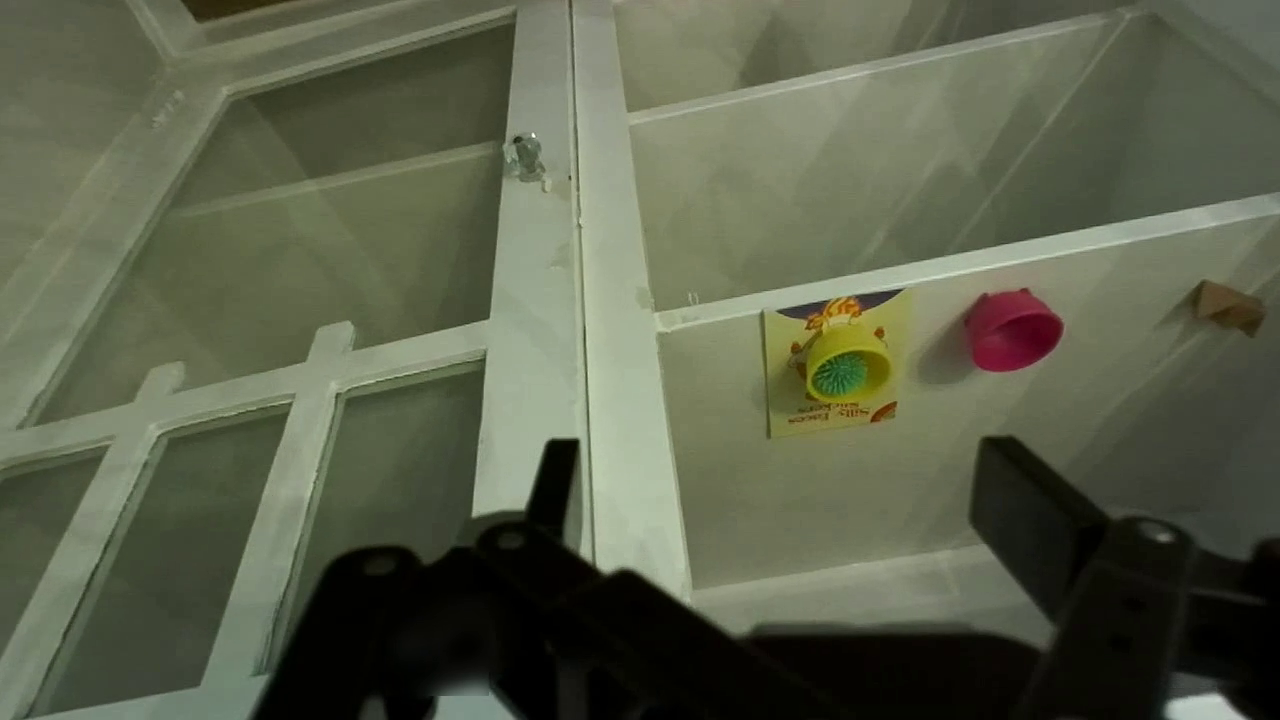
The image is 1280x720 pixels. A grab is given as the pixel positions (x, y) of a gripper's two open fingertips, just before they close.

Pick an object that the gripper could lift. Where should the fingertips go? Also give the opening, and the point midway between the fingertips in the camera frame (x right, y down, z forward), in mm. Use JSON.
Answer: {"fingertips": [[785, 368], [894, 329]], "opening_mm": 79, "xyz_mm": [138, -11, 520]}

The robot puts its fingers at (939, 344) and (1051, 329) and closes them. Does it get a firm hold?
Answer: Yes

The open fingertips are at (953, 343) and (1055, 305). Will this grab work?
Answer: Yes

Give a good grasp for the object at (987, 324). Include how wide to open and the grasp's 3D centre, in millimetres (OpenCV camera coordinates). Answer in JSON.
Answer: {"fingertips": [[948, 345], [1060, 287]], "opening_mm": 80, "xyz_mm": [250, -33, 513]}

